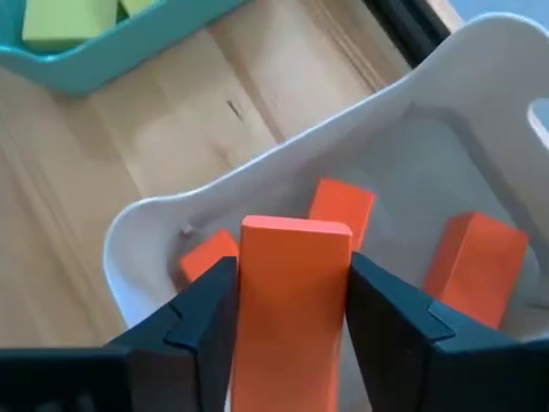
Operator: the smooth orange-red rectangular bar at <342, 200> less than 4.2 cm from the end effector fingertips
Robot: No.
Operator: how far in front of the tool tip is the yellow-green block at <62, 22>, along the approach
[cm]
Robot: ~15.8 cm.
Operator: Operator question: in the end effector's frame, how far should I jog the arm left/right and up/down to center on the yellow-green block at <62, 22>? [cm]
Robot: Left by 13.2 cm, up by 8.3 cm.
